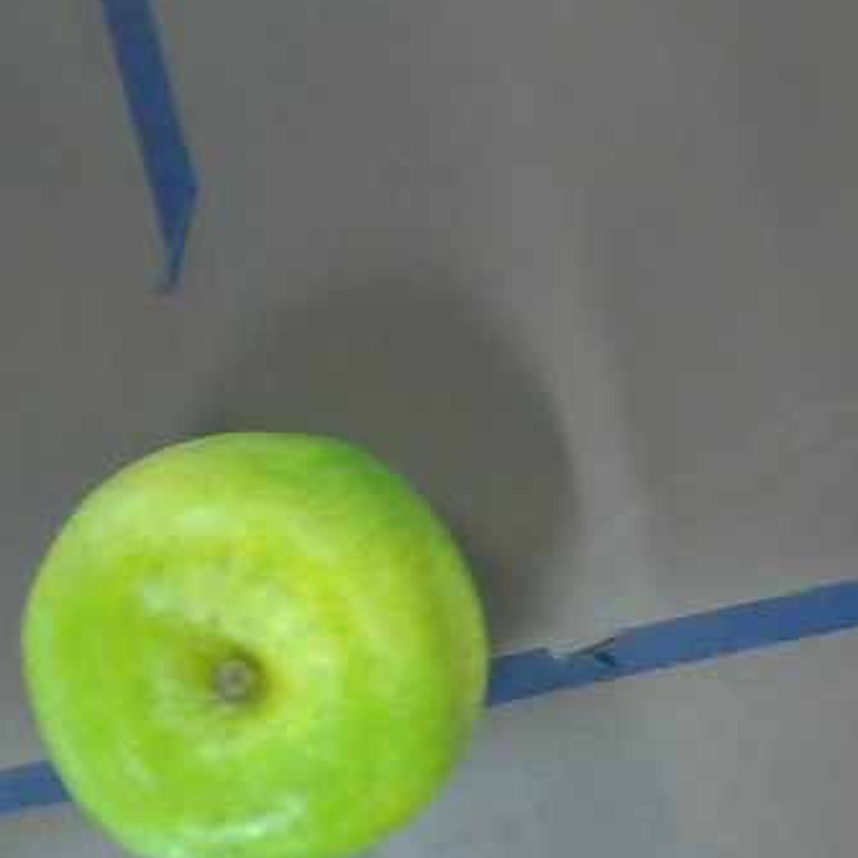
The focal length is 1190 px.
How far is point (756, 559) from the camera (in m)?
0.251
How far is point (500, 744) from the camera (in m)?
0.261
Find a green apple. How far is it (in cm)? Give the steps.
Location: (254, 628)
Opposite edges: (45, 733), (468, 571)
Apparent span = sqrt((468 - 45)^2 + (733 - 571)^2) = 453 px
Actual span: about 8.0 cm
Depth = focal length * actual span / apparent span = 1190 * 8.0 / 453 = 21.0 cm
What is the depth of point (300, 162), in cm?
25.0
